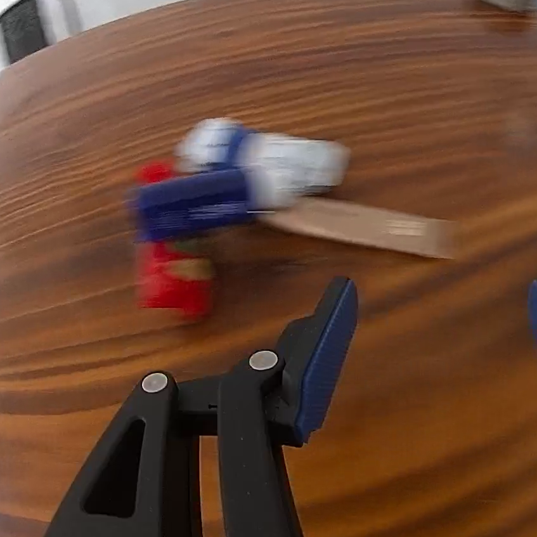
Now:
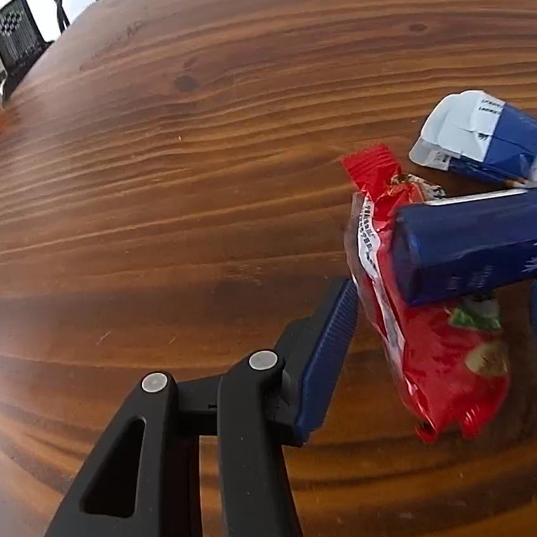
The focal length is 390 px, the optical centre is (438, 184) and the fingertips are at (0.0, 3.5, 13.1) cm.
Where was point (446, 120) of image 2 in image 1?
[193, 141]
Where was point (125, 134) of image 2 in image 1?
[18, 180]
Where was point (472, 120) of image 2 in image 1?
[208, 138]
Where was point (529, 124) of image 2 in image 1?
[240, 134]
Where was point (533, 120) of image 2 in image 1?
[244, 130]
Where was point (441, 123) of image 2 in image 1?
[190, 143]
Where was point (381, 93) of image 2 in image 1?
[181, 129]
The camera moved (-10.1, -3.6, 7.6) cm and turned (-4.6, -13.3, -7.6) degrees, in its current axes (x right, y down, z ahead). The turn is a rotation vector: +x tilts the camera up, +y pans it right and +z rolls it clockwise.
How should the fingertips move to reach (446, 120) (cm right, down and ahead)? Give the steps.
Same point in image 1: (193, 141)
Lens distortion: too large to triangulate
Depth ≈ 16.1 cm
Right of the camera = (x - centre x) × depth / focal length = (446 - 438) × 16.1 / 390 = 0.3 cm
Down from the camera = (y - centre y) × depth / focal length = (120 - 184) × 16.1 / 390 = -2.6 cm
From the fingertips = (right, down, depth) - fingertips = (0.3, -2.6, 16.1) - (0.0, 3.5, 13.1) = (0.3, -6.1, 3.0) cm
Would the fingertips close on that exact spot? no
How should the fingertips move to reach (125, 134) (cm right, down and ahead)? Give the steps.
Same point in image 1: (18, 180)
Lens distortion: too large to triangulate
Depth ≈ 18.9 cm
Right of the camera ≈ -20.1 cm
Down from the camera ≈ -3.2 cm
From the fingertips = (right, down, depth) - fingertips = (-20.1, -3.2, 18.9) - (0.0, 3.5, 13.1) = (-20.1, -6.7, 5.8) cm
Would the fingertips close on that exact spot? no
